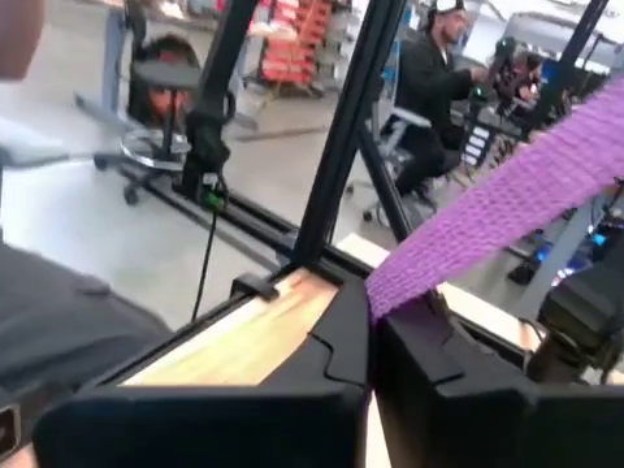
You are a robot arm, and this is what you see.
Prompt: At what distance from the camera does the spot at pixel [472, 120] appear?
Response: 1.96 m

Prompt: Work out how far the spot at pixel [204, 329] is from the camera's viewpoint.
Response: 0.47 m

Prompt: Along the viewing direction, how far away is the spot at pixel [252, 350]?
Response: 0.46 m

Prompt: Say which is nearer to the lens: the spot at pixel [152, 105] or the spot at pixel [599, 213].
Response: the spot at pixel [599, 213]

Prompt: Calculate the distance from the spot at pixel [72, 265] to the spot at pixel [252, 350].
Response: 1.37 m

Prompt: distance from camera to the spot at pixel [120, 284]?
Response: 1.54 m

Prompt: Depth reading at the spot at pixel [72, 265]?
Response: 1.56 m

